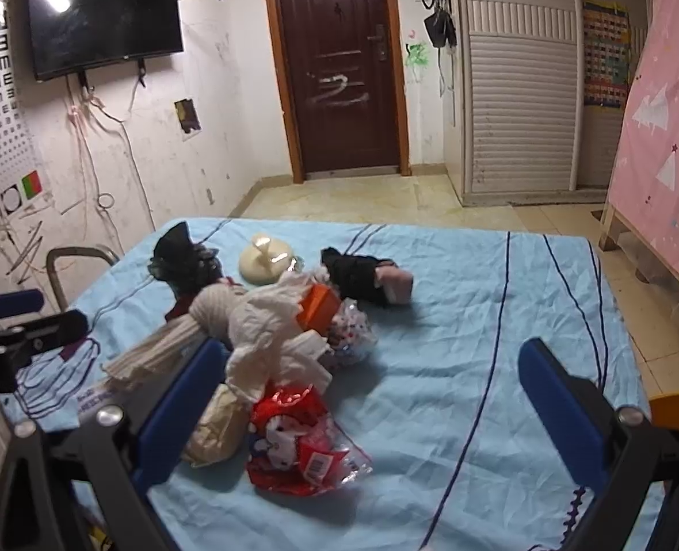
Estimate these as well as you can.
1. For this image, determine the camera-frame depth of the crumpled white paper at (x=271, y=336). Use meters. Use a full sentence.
Along the camera's viewing axis, the crumpled white paper at (x=271, y=336) is 0.212 meters out.
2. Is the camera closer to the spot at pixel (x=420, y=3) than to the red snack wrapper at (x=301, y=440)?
No
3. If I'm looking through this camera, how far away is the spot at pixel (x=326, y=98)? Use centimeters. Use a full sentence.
Seen from the camera, the spot at pixel (x=326, y=98) lies at a depth of 236.1 centimeters.
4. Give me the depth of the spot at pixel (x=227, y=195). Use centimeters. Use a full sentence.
The range from the camera to the spot at pixel (x=227, y=195) is 220.9 centimeters.
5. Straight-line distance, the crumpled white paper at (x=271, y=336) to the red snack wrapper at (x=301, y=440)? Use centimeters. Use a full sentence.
Measured point to point, the crumpled white paper at (x=271, y=336) and the red snack wrapper at (x=301, y=440) are 6.6 centimeters apart.
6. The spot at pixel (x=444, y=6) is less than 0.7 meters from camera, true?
No
